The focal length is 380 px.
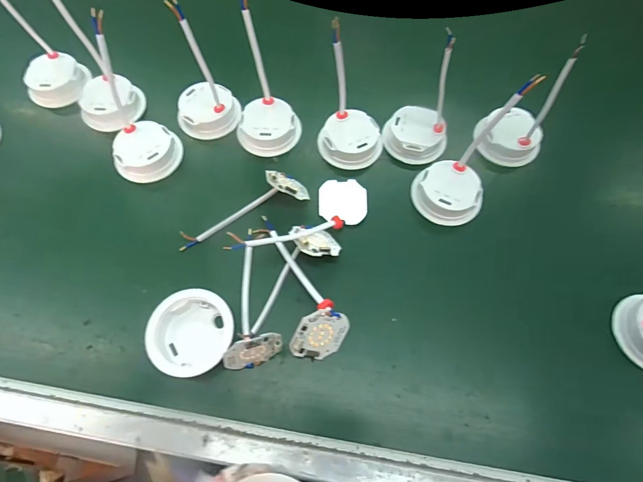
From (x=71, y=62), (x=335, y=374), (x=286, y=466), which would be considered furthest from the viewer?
(x=71, y=62)

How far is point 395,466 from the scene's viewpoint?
298 mm

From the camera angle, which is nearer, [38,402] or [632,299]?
[38,402]

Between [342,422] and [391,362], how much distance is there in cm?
6.6

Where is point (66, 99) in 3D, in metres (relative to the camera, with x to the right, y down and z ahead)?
(-0.305, -0.170, 0.455)

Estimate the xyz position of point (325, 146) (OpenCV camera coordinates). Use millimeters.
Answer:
(5, -104, 420)

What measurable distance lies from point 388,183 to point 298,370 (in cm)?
21.8

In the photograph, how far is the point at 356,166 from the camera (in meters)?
0.424

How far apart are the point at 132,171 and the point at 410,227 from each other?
0.992 feet

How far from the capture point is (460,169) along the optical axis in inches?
15.43

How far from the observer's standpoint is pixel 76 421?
0.307 metres

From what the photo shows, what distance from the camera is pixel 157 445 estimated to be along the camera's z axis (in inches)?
11.92

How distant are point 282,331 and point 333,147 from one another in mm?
201

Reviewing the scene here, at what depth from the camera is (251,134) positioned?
0.415 meters

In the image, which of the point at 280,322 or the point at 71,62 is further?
the point at 71,62

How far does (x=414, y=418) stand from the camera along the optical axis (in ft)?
1.037

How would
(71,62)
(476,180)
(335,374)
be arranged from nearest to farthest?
1. (335,374)
2. (476,180)
3. (71,62)

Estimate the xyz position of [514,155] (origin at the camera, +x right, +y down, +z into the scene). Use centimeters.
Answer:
(21.2, -9.4, 41.9)

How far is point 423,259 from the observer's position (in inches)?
15.40

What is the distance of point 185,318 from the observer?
348 millimetres

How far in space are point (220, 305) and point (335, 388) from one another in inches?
4.89

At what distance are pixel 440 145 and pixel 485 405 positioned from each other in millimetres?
267
